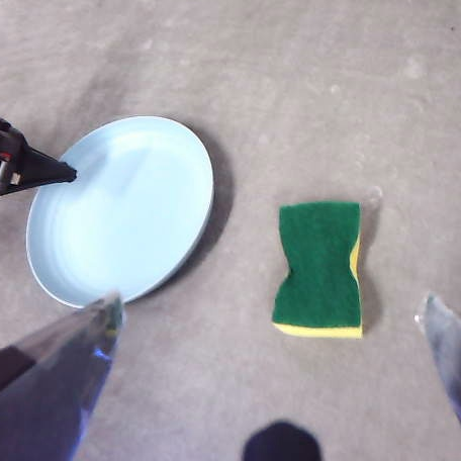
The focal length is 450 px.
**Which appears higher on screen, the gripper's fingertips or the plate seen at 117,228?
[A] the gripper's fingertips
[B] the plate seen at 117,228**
[B] the plate seen at 117,228

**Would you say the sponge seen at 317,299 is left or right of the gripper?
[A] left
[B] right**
[B] right

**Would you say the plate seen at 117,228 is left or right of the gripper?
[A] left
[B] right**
[A] left

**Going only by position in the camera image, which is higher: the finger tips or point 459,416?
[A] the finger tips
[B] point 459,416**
[A] the finger tips

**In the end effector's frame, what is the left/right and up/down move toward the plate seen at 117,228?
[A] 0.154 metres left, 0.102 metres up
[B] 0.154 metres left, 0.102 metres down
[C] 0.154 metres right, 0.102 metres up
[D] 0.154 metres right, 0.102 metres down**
[B] 0.154 metres left, 0.102 metres down

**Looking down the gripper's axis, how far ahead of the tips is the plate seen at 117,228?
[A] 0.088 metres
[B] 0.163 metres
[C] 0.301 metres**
[C] 0.301 metres

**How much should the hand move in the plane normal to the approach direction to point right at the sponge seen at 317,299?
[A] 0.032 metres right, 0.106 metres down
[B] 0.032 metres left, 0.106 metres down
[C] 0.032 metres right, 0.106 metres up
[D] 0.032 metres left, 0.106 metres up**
[A] 0.032 metres right, 0.106 metres down

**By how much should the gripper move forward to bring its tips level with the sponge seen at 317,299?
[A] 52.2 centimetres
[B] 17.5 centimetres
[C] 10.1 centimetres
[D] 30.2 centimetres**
[B] 17.5 centimetres

